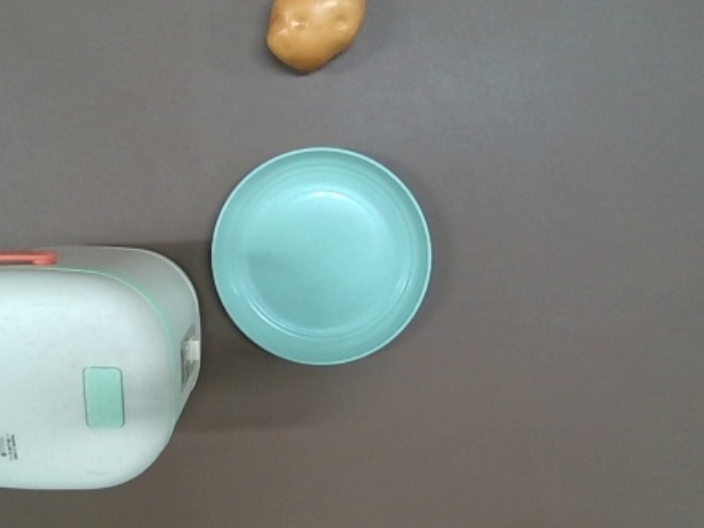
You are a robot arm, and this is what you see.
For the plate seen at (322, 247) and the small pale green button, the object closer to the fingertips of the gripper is the small pale green button.
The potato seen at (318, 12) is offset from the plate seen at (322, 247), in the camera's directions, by 0.0 in left, 6.9 in up and 3.9 in back.
